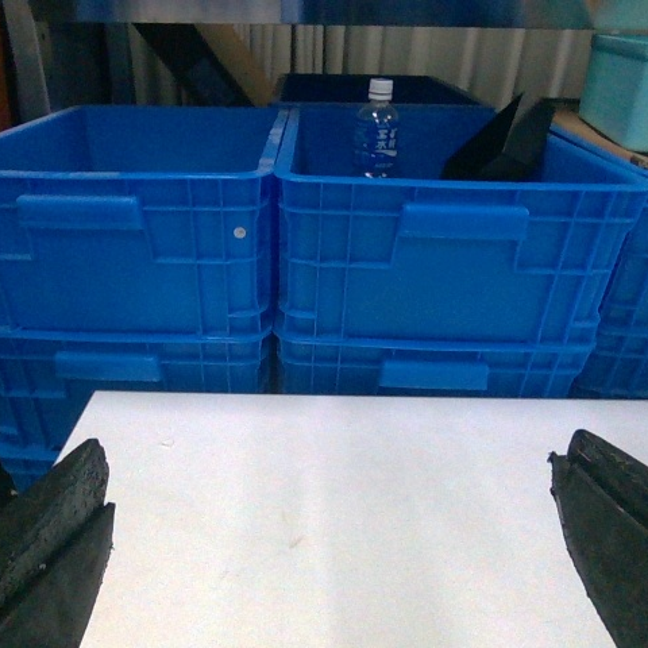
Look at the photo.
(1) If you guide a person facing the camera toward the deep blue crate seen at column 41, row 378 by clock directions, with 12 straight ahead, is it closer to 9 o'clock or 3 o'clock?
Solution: 3 o'clock
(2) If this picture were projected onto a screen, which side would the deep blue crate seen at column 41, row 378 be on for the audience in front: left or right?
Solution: left
